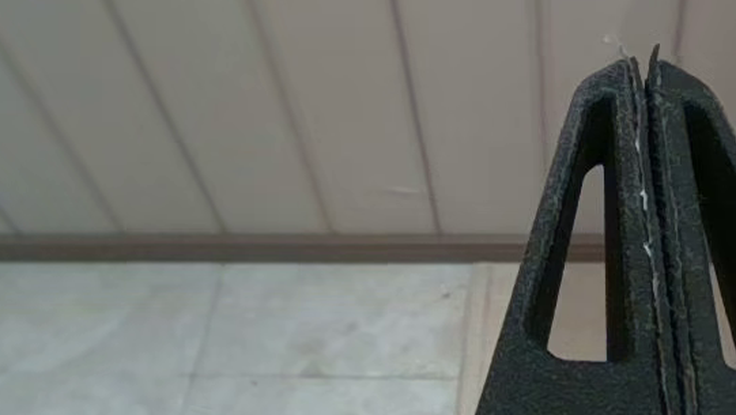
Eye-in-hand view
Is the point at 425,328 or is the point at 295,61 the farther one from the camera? The point at 425,328.
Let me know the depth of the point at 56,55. 836 mm.
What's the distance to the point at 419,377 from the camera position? 935 mm.
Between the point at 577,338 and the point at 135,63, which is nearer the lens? The point at 135,63.
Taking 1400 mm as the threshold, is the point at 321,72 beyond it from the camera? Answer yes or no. No.
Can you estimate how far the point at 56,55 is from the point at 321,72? 225 mm.
